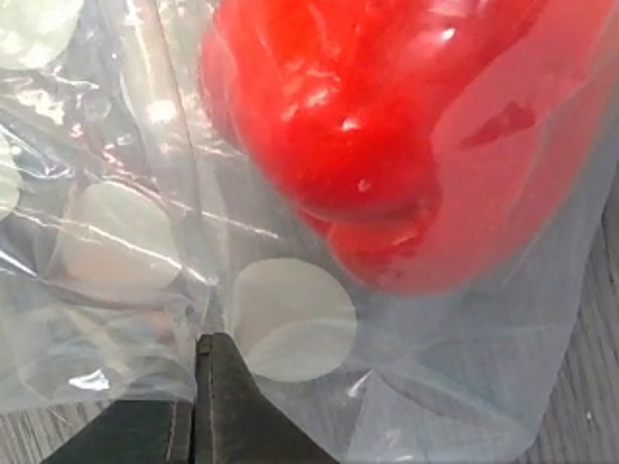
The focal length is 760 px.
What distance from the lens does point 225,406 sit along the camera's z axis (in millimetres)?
100

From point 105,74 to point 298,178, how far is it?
0.07 m

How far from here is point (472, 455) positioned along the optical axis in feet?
0.58

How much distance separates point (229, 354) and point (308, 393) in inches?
2.25

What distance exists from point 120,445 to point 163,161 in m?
0.10

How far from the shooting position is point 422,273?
0.13m

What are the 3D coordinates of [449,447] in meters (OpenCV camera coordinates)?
(0.032, 0.049, 0.178)

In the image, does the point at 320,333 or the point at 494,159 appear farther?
the point at 320,333

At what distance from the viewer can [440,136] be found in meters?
0.12

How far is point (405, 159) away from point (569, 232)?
0.06 metres

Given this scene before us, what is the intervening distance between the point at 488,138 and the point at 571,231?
5.1 centimetres

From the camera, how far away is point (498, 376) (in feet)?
0.57

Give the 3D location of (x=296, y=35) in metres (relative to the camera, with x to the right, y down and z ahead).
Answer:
(-0.002, -0.029, 0.114)

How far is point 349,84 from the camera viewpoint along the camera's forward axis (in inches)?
4.43

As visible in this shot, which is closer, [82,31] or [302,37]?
[302,37]

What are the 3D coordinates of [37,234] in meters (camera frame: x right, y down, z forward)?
(-0.065, 0.001, 0.176)

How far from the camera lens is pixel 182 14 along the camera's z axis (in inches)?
6.47

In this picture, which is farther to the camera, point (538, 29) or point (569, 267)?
point (569, 267)

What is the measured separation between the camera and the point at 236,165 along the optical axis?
168mm

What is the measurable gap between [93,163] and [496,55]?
95 millimetres

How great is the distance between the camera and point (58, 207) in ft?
0.57
